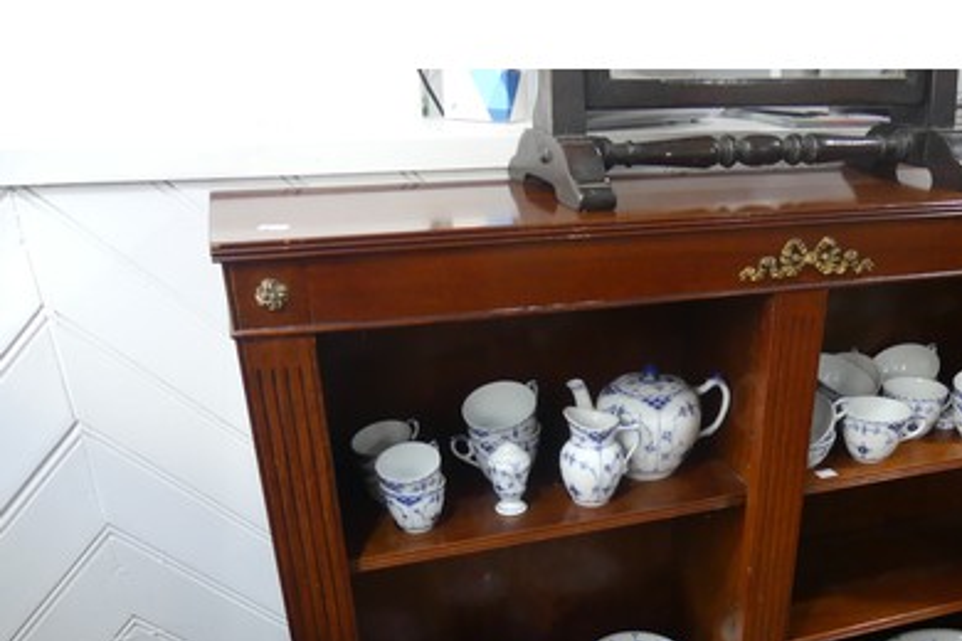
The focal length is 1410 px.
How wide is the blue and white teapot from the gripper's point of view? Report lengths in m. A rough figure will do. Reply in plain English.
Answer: The estimated width of the blue and white teapot is 0.2 m.
